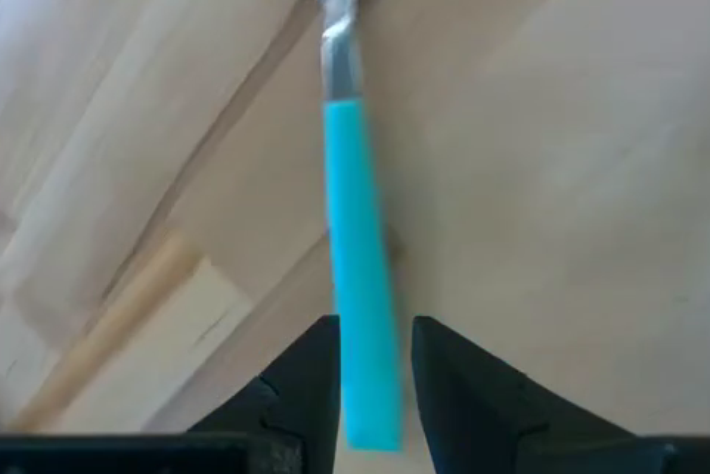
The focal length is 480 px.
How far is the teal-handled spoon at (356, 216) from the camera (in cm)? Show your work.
Real size ≈ 1.5 cm
Endpoints: (328, 219), (380, 215)
Apparent size = √((380 − 328)² + (219 − 215)²) = 52 px
Distance from the camera = focal length × real size ÷ apparent size = 480 × 1.5 ÷ 52 = 13.8 cm
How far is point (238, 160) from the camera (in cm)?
15.4
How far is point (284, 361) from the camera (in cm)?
8.1
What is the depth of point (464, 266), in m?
0.15
